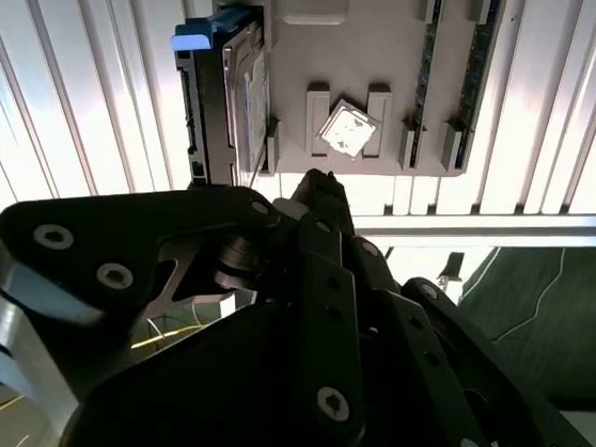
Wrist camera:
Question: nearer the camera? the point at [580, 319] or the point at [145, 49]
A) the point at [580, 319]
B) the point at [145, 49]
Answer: B

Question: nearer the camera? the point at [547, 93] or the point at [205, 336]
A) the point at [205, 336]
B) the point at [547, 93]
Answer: A

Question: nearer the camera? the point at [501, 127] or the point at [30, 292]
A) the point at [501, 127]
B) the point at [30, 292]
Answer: B

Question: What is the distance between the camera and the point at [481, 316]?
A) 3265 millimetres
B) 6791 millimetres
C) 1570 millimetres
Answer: C

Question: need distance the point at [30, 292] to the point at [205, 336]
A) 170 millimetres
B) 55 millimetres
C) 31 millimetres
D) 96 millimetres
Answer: C

